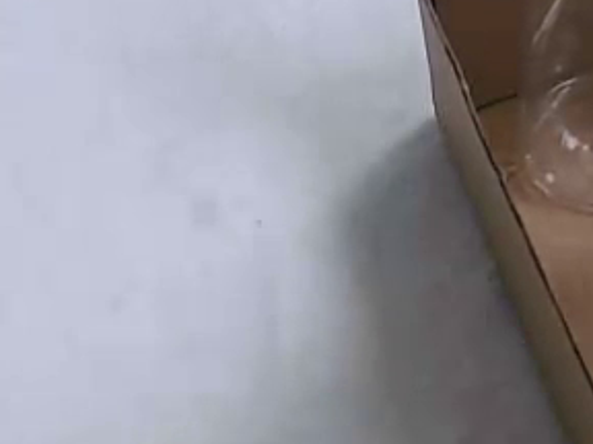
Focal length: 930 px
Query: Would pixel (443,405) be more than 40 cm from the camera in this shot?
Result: nope
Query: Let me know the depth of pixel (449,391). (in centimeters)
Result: 20.6 cm
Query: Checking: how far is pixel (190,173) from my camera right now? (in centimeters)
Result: 24.0 cm
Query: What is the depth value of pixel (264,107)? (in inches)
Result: 9.7 in
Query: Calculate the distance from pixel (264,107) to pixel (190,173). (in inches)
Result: 1.0 in
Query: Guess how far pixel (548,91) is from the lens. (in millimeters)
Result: 216 mm
